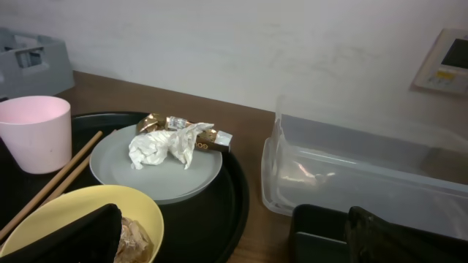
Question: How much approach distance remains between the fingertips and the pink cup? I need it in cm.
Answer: About 21.7cm along the axis.

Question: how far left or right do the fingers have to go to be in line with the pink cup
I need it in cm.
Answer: That's 26.2cm left.

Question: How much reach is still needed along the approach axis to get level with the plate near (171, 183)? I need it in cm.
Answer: Around 19.9cm to go.

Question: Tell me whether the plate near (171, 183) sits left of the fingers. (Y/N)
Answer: Y

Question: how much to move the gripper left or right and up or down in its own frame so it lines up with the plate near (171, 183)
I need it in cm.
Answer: Move the gripper 8.6cm left and 13.4cm down.

